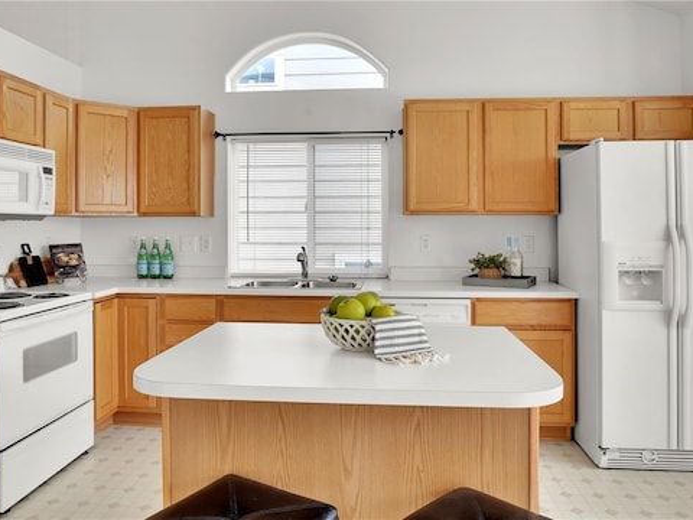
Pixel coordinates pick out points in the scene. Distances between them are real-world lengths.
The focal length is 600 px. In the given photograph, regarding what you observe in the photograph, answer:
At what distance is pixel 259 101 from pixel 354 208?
39.2 inches

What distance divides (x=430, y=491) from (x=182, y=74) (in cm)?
354

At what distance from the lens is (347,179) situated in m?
4.22

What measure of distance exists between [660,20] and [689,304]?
6.86ft

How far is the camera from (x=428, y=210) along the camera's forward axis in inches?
150

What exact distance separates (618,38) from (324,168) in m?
2.14

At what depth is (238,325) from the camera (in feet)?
7.20

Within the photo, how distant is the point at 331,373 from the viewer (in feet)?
4.86

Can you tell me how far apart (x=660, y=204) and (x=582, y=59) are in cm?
146

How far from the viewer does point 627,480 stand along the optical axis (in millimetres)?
2970

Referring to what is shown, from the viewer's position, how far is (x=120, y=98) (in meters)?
4.30

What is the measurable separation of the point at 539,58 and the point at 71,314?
10.9ft

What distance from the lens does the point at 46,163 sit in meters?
3.31

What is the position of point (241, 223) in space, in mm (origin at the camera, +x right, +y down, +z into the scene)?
(-750, -264, 4312)

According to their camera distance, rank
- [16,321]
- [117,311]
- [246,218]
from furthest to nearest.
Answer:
[246,218], [117,311], [16,321]

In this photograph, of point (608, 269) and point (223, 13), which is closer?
point (608, 269)

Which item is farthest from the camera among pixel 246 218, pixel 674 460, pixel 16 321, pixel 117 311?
pixel 246 218

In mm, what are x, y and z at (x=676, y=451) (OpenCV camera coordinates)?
(1665, 966, 3067)

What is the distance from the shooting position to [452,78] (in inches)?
161

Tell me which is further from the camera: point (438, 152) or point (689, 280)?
point (438, 152)

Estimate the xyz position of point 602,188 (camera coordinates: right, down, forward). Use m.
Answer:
(1.30, -0.36, 3.08)

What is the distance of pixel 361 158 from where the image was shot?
13.8 ft
